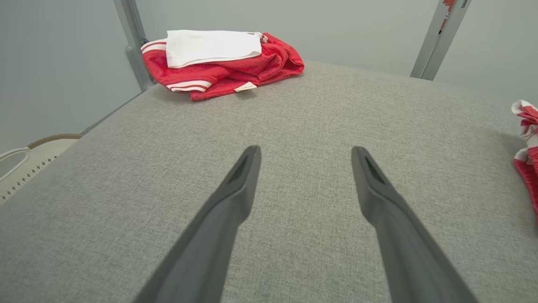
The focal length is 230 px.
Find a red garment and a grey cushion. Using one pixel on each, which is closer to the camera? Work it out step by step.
Red garment: at (208, 79), depth: about 31.0 cm
Grey cushion: at (94, 220), depth: about 18.3 cm
Compare the depths: 18.3 < 31.0
Closer: grey cushion
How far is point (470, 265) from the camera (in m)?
0.17
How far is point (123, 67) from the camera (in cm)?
73.0
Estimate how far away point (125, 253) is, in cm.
16.7
